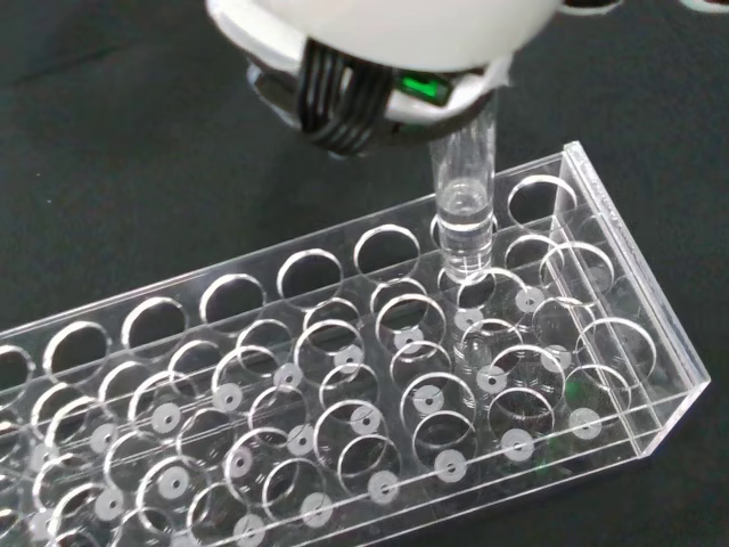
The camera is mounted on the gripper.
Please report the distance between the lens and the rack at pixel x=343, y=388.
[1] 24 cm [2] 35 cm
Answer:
[1] 24 cm
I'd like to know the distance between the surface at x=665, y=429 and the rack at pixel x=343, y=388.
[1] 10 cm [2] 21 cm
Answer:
[1] 10 cm
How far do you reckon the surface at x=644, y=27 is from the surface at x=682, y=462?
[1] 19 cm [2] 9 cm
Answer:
[1] 19 cm
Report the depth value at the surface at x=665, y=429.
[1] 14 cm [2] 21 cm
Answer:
[2] 21 cm
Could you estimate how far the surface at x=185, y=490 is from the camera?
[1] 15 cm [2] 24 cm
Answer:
[2] 24 cm
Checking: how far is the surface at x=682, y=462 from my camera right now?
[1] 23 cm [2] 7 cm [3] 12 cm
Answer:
[1] 23 cm
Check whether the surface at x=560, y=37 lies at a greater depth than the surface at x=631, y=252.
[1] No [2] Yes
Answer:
[2] Yes
